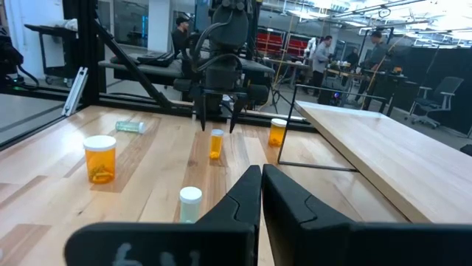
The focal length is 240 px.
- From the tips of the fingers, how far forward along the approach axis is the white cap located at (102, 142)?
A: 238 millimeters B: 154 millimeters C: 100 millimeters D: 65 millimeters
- A
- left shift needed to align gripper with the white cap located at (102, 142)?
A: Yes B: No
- A
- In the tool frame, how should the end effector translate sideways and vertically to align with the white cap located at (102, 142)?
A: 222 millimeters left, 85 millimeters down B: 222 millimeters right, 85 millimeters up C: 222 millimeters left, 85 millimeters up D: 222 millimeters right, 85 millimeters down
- A
